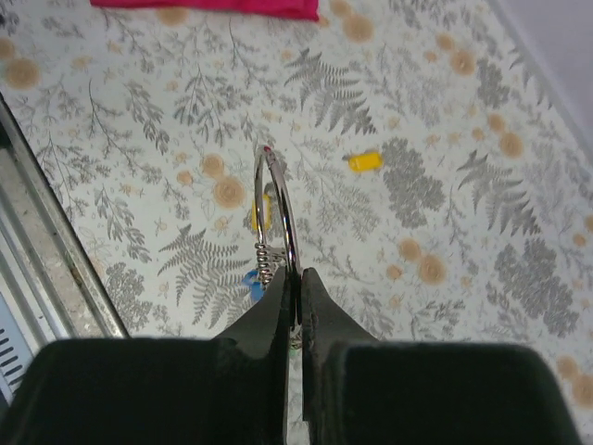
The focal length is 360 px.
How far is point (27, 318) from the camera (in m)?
0.398
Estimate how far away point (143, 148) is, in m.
0.451
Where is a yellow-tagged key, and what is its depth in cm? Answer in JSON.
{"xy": [367, 161], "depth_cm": 49.5}
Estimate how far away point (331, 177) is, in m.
0.487
